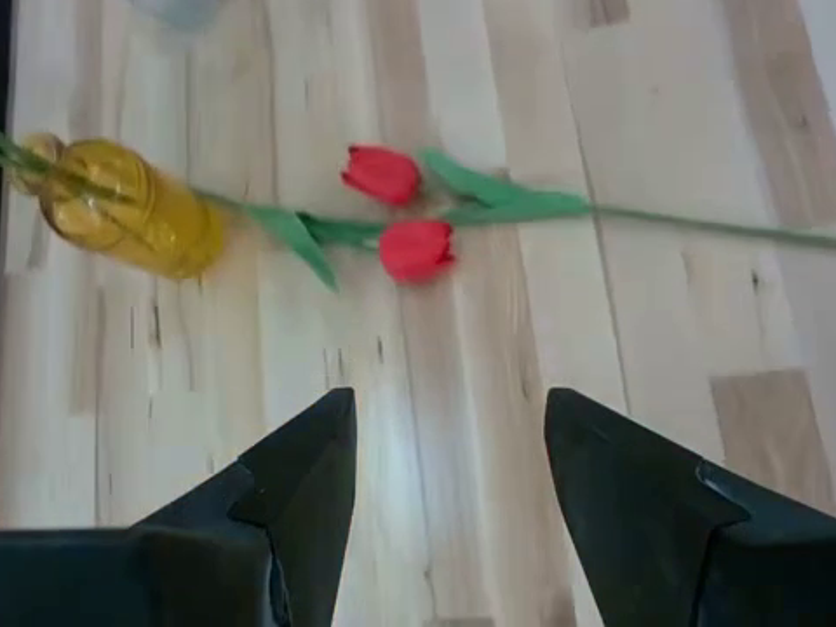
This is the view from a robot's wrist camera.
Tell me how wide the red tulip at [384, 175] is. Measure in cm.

3

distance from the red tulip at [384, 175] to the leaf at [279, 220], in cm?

8

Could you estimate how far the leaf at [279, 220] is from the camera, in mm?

378

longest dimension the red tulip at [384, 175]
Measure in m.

0.04

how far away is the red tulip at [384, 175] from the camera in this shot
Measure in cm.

34

